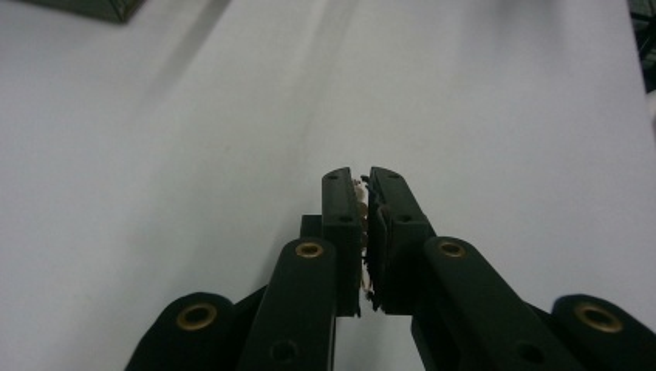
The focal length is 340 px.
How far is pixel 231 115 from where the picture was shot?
0.159m

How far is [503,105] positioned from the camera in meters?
0.168

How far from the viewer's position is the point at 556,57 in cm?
18.4

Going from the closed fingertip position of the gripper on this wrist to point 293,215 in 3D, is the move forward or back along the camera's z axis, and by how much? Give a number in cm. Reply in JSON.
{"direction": "forward", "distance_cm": 2.4}

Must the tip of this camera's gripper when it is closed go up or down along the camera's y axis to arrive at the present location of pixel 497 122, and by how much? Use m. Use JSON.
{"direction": "up", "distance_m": 0.038}

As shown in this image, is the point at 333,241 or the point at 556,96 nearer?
the point at 333,241

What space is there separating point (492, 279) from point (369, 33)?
0.161 meters

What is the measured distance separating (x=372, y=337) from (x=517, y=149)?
0.357 feet

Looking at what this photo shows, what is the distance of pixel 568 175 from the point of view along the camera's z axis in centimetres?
15.1

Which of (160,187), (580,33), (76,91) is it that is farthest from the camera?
(580,33)

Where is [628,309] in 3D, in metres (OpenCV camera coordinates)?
(0.114, 0.047, 0.126)

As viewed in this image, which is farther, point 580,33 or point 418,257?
point 580,33

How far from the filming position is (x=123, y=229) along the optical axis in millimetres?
132

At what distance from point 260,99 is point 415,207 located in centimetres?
10.8

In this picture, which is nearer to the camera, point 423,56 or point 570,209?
point 570,209

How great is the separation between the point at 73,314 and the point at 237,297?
5.7 centimetres

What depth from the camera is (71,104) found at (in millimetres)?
158

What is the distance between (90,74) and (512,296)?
0.656 feet

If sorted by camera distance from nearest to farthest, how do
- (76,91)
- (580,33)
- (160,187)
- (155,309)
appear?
(155,309)
(160,187)
(76,91)
(580,33)

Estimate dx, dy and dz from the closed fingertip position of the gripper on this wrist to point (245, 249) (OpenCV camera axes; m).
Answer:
(-0.042, 0.017, 0.017)

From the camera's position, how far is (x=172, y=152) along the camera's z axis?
0.149m

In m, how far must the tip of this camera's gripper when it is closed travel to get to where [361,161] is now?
0.042

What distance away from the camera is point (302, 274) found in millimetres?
66

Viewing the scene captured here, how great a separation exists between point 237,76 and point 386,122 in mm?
78

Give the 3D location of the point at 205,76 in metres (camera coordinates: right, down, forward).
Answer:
(-0.062, -0.055, 0.168)

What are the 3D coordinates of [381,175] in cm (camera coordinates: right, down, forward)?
(1.6, -0.3, 10.0)

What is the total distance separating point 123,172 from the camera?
143 mm
